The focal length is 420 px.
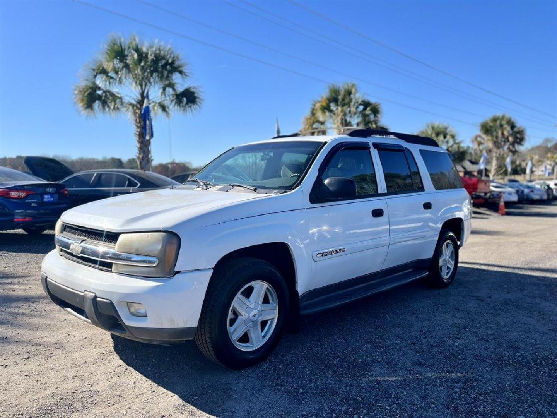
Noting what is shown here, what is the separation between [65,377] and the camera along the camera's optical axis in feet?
10.3

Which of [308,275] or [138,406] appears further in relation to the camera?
[308,275]

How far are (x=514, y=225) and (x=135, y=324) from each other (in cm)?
1423

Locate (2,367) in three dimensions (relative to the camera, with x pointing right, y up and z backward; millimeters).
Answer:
(-2157, -1238, -3266)

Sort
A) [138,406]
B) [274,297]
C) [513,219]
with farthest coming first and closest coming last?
[513,219]
[274,297]
[138,406]

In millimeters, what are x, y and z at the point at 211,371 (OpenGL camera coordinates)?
(-521, -1269, -3260)

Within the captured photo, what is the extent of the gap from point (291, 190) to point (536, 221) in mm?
15100

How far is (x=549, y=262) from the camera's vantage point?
7566 millimetres

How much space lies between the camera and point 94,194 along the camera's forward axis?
9828 millimetres

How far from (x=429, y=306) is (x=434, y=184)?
1.60 metres

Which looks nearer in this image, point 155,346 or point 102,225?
point 102,225

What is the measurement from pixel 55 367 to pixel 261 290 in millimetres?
1724

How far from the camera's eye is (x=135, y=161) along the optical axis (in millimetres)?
20734

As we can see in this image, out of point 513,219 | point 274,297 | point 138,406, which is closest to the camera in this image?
point 138,406

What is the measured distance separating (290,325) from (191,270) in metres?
1.21

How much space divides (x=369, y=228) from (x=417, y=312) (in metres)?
1.30

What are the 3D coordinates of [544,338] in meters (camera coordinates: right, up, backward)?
(2.59, -1.25, -4.06)

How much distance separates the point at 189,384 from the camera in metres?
3.05

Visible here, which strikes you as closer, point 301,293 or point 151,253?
point 151,253

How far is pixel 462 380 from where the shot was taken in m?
3.19

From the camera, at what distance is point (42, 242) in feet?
27.4

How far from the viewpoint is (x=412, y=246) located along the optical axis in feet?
16.2

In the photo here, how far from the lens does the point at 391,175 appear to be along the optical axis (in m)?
4.75
